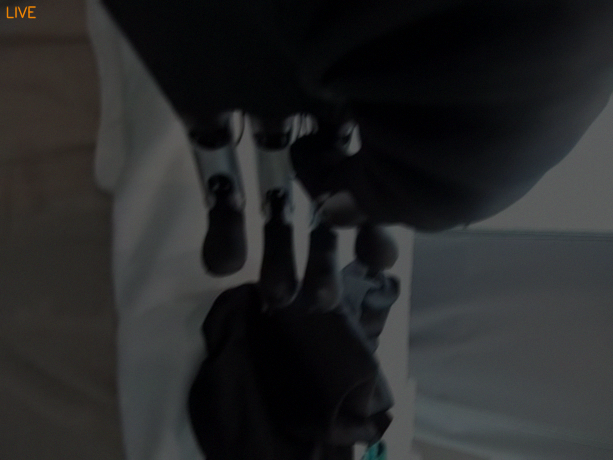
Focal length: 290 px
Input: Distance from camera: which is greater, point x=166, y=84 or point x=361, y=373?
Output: Point x=361, y=373
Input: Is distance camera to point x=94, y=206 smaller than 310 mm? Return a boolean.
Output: True
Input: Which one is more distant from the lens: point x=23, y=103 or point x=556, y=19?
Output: Point x=23, y=103
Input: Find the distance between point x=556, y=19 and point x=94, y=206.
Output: 288 mm
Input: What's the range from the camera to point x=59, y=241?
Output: 246 mm
